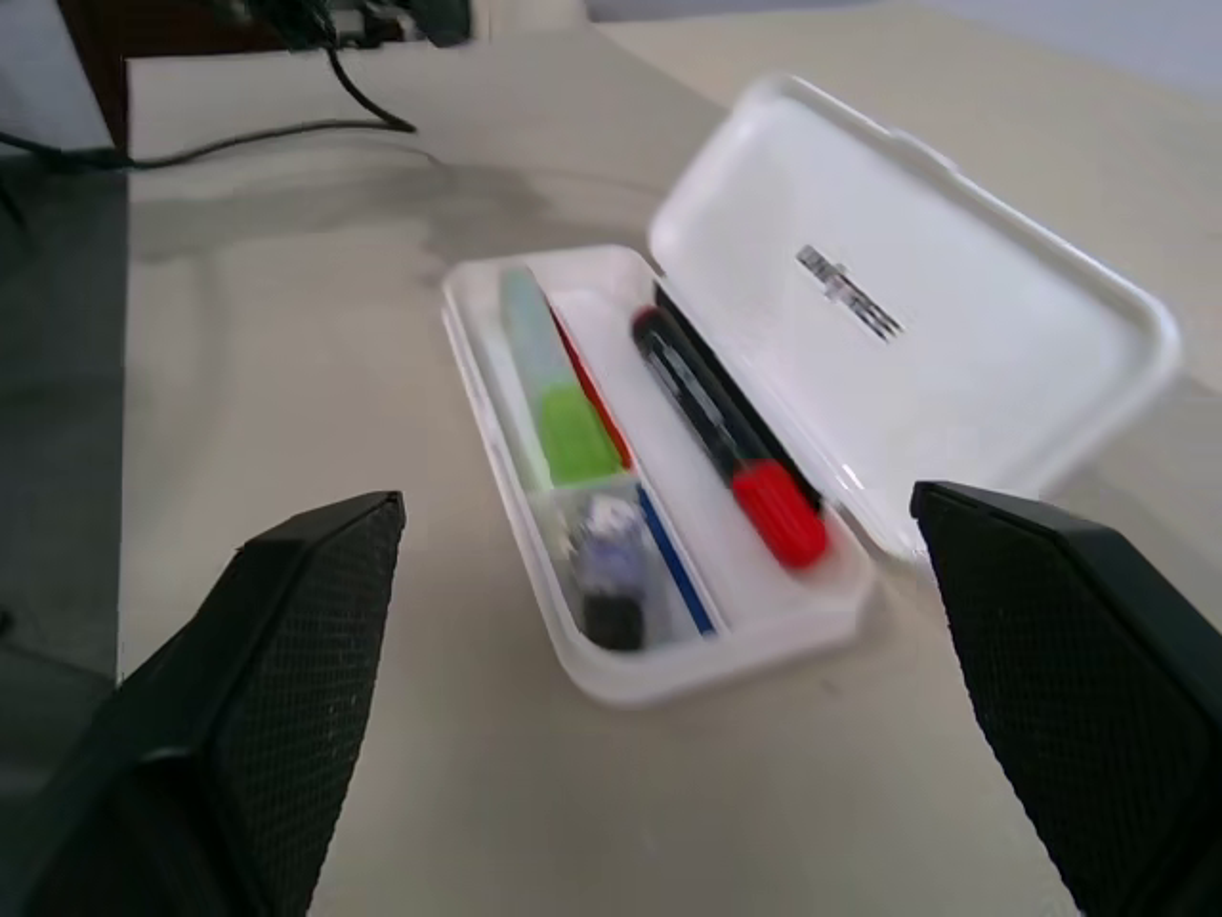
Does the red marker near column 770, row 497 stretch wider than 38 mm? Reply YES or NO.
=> NO
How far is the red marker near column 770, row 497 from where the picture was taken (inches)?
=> 9
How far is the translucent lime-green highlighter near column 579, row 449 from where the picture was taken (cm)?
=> 25
